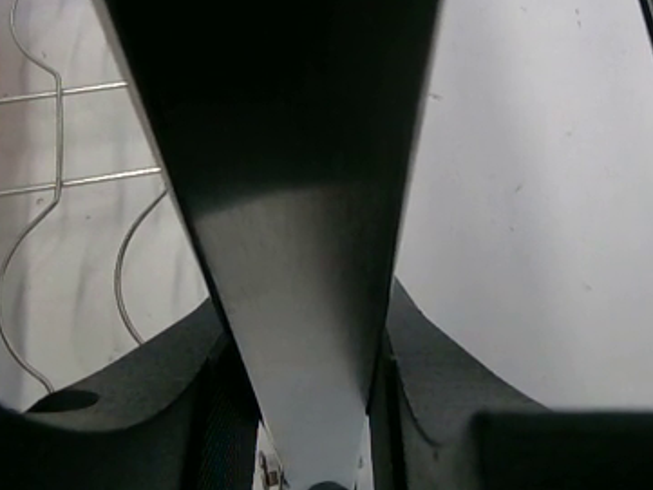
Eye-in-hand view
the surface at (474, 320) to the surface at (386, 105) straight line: 9.2 in
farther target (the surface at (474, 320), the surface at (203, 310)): the surface at (474, 320)
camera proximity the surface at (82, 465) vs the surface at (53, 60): the surface at (82, 465)
